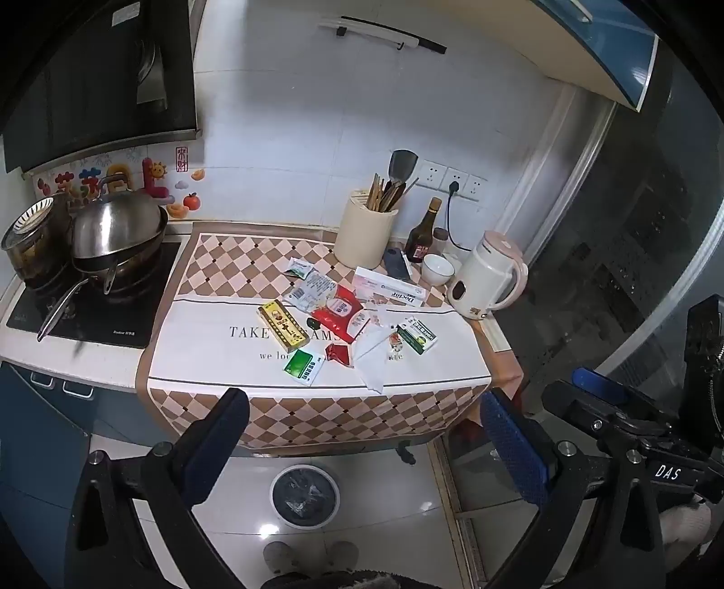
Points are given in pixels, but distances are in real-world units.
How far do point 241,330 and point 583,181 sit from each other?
103.9cm

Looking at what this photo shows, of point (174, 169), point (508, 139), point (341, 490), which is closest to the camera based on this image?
point (174, 169)

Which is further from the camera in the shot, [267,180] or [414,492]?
[414,492]

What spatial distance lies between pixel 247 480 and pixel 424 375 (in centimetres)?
92.2

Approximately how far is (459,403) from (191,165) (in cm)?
100.8

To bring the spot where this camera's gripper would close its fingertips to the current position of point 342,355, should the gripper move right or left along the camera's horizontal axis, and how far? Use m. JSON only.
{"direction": "left", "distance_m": 0.049}

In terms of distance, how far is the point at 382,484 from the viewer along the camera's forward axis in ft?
3.544

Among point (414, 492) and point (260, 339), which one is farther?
point (414, 492)

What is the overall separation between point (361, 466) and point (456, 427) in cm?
48.7

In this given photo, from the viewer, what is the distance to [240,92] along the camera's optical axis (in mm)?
483

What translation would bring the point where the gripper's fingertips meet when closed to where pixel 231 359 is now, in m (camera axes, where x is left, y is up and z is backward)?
(0.280, -0.074, -0.396)

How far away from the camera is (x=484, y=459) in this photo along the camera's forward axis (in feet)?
3.180

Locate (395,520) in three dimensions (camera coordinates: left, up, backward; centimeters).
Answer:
(-14.0, -96.0, -96.7)

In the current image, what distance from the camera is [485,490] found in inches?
35.79

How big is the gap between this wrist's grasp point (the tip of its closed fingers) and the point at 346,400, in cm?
46.0

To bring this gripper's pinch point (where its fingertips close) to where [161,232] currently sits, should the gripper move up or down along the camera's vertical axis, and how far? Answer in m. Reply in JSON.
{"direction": "up", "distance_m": 0.218}

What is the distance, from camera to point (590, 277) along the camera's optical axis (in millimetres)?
631

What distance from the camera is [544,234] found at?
2.370 feet

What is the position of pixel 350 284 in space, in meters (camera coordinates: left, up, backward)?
(0.038, 0.062, -0.773)

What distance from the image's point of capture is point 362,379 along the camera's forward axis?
58.4 centimetres

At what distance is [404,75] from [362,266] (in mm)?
577

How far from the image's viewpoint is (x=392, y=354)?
64.8 cm

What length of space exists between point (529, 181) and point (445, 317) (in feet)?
1.732

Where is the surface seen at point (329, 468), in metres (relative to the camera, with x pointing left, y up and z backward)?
(0.159, -0.722, -1.078)

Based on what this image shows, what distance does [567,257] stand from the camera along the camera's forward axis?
0.694 meters

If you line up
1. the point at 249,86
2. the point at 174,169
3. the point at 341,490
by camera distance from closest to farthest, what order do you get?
1. the point at 249,86
2. the point at 174,169
3. the point at 341,490

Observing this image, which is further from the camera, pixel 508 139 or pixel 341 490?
pixel 341 490
